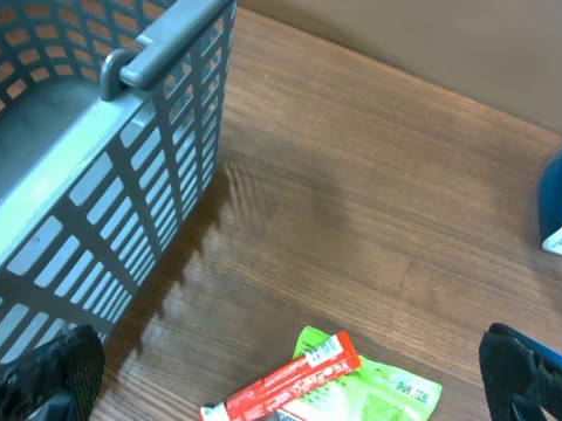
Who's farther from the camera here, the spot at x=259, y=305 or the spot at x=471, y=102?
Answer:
spot at x=471, y=102
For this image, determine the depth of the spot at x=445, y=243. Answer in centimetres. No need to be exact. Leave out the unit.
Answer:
44
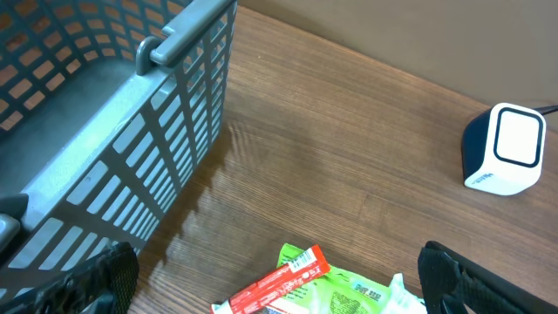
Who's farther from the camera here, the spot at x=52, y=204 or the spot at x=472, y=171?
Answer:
spot at x=472, y=171
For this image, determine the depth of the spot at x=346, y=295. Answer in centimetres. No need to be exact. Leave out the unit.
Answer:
34
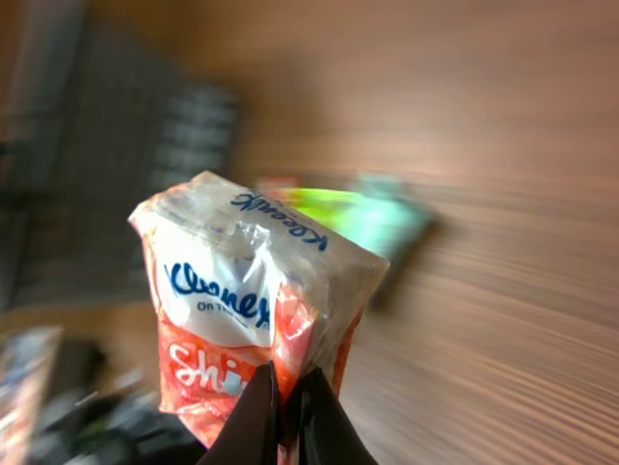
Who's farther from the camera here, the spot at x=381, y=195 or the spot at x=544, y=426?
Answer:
spot at x=381, y=195
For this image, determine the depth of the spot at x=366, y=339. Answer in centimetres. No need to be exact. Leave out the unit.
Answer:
40
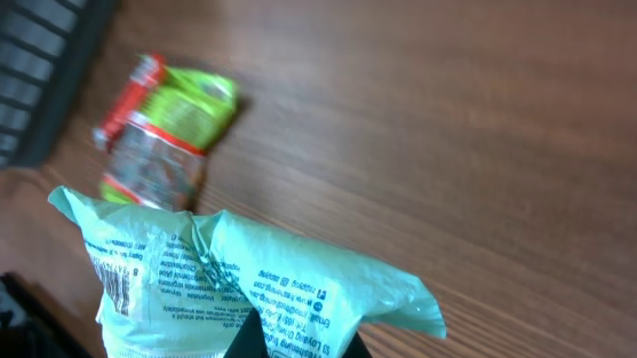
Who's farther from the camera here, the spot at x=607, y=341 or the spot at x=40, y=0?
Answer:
spot at x=40, y=0
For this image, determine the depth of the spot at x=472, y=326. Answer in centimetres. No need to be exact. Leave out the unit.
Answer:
26
